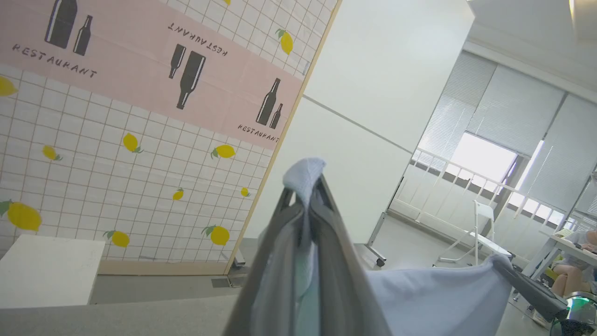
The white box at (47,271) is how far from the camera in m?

0.547m

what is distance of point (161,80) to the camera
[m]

0.682m

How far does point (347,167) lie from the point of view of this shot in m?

1.428m

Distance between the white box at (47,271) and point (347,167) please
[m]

1.326m

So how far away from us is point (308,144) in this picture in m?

1.230m

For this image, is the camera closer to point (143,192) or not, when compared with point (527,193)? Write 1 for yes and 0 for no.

1

